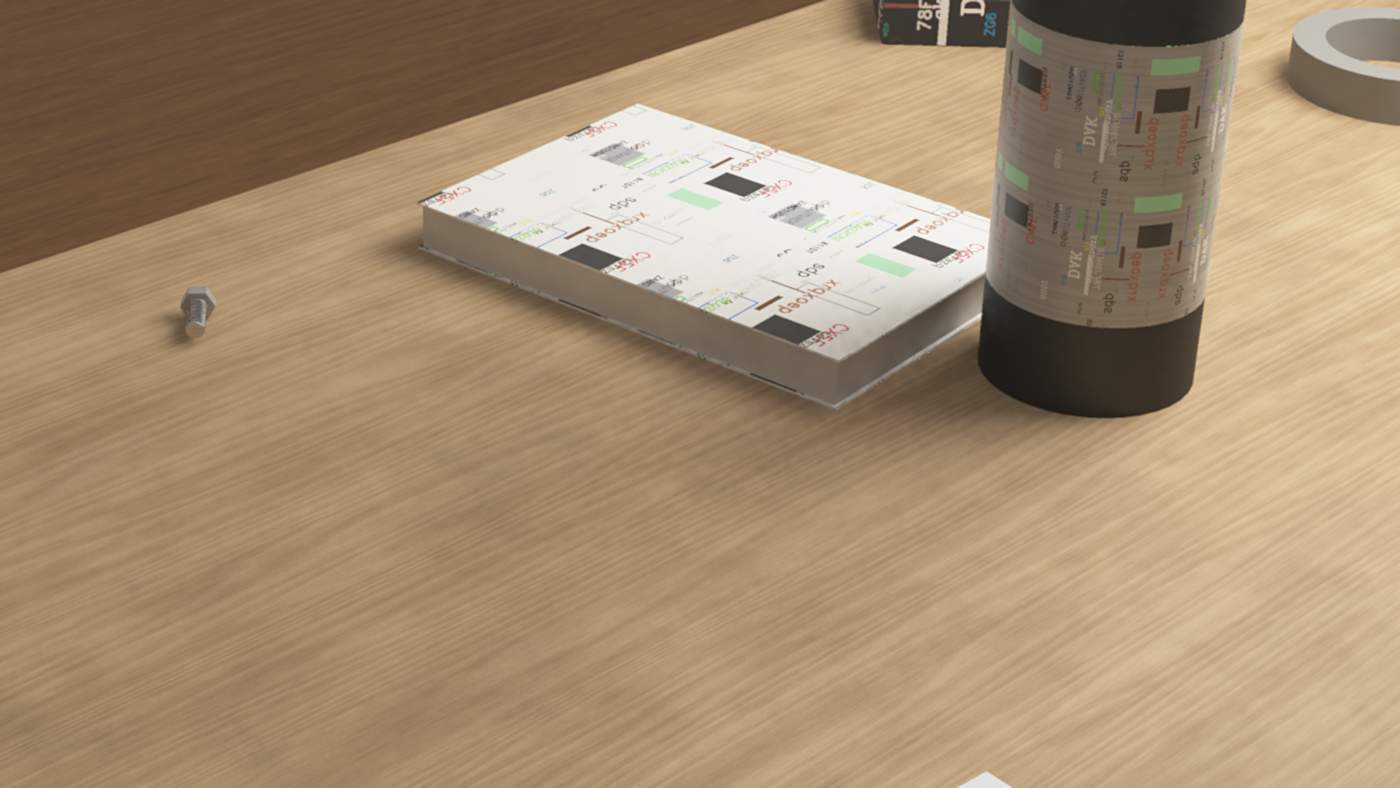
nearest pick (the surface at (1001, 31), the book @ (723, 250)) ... The book @ (723, 250).
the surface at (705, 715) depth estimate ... 83.3 centimetres.
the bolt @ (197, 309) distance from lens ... 105.3 centimetres.
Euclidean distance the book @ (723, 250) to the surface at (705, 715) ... 30.6 centimetres.
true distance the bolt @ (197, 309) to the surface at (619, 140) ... 23.2 centimetres.
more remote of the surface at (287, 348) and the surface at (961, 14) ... The surface at (961, 14).
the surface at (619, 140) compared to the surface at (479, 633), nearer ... The surface at (479, 633).
